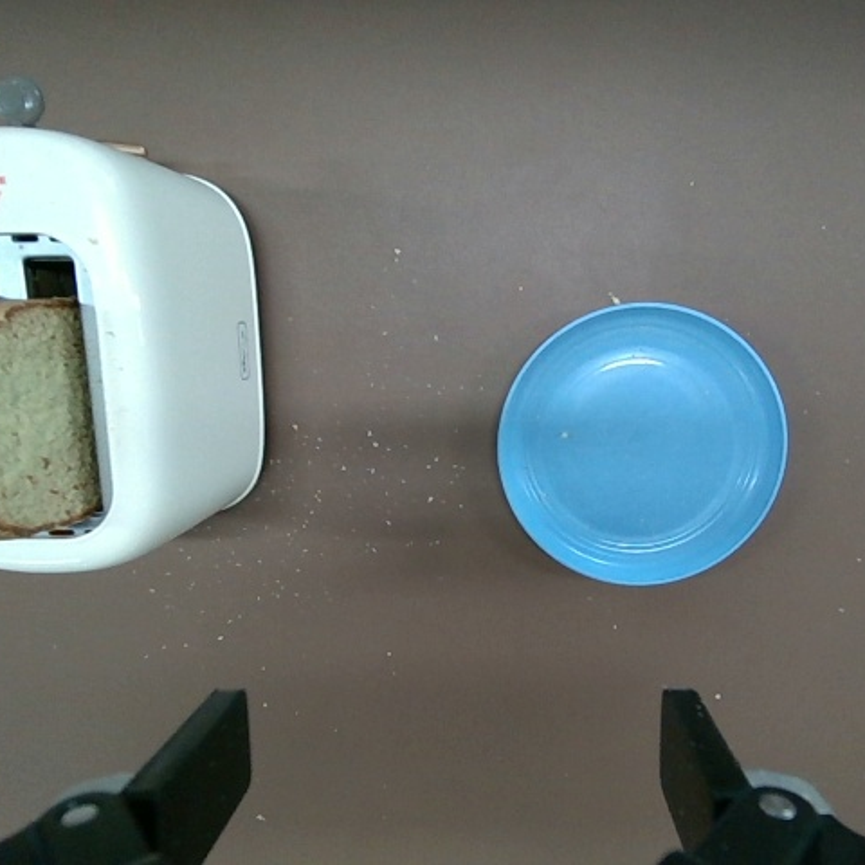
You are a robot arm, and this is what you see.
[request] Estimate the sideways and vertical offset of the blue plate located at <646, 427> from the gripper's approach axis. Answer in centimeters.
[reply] right: 11.2cm / up: 4.2cm
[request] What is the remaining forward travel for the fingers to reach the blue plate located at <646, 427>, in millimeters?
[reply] 338mm
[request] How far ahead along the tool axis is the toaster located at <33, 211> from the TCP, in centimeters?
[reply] 17.5cm
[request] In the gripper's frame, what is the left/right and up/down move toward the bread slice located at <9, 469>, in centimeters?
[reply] left: 20.6cm / up: 3.7cm
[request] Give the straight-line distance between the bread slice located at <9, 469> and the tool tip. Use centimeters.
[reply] 25.3cm
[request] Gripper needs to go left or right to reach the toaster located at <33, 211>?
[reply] left
